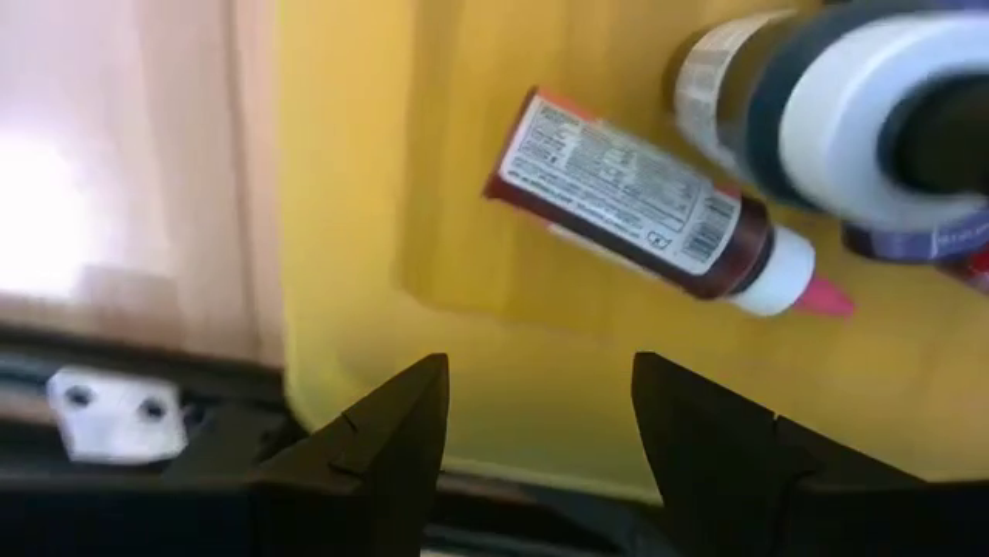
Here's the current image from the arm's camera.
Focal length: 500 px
Looking at this shot, are the fingertips on the right side of the red-capped bottle at 649,209?
(A) No
(B) Yes
A
Which side of the image would the yellow tray at 356,201 move toward on its way to the red-capped bottle at 649,209, the left or the right?
(A) right
(B) left
A
In this image, which way should the gripper move vertically to get farther from the red-capped bottle at 649,209? Choose up or down.
(A) down
(B) up
A
